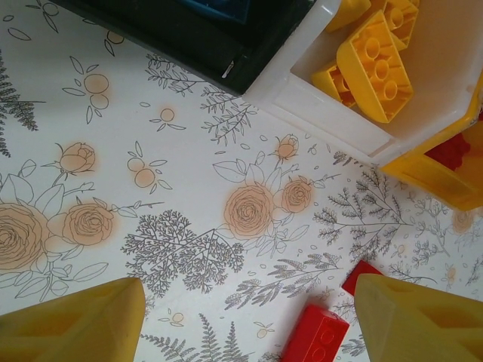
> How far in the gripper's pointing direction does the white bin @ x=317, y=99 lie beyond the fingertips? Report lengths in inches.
approx. 4.4 in
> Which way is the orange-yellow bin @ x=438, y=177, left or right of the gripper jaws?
right
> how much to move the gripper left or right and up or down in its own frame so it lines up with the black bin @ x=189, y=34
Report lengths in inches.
1.2 in to the left; 2.9 in up
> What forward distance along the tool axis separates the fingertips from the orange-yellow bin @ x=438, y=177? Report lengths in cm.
approx. 14.5 cm
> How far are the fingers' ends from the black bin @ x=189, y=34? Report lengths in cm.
approx. 12.4 cm
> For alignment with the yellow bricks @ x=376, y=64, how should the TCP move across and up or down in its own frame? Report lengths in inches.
3.2 in to the right; 2.3 in up
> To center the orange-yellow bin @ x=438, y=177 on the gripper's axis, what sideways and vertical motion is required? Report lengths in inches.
6.1 in to the right; 1.1 in down
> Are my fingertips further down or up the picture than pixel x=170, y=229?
down
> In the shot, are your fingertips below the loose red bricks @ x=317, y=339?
no
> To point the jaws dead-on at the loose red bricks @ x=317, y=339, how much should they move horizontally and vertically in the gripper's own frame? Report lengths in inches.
2.2 in to the right; 5.7 in down
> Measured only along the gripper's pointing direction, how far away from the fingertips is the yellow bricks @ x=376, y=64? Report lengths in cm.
approx. 13.1 cm
